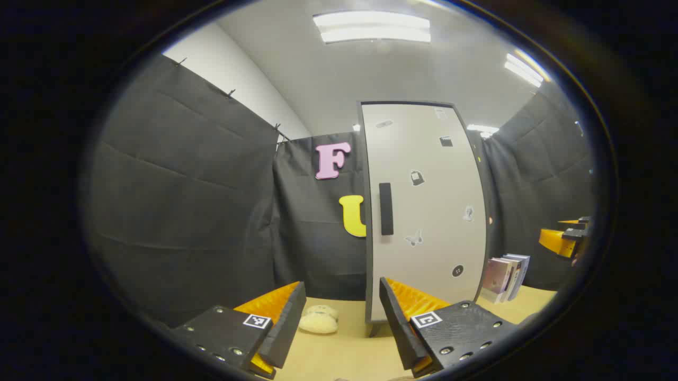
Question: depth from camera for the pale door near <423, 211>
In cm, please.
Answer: 41.8

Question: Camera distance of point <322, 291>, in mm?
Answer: 904

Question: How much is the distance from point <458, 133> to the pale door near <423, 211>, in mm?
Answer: 351

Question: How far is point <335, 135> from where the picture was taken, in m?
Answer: 1.415

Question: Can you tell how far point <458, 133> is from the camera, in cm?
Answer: 44.6

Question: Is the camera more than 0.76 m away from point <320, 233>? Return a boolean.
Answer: True

